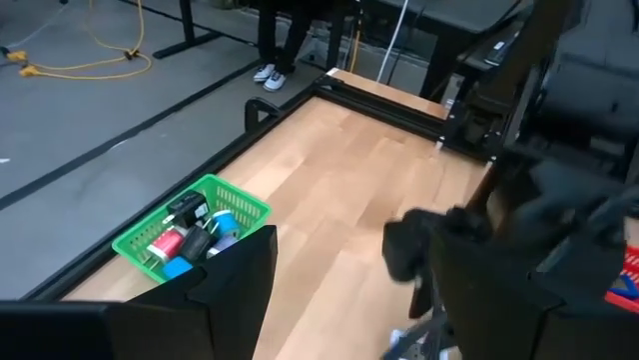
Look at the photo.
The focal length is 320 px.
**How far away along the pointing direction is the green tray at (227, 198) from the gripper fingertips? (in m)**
0.322

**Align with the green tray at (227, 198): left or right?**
left

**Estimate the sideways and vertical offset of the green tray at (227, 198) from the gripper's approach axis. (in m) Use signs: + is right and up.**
-0.145, -0.119

